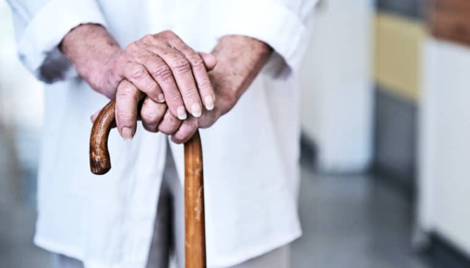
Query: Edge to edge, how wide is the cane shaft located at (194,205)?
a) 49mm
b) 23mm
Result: b) 23mm
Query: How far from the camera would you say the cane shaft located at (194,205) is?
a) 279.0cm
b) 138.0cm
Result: b) 138.0cm
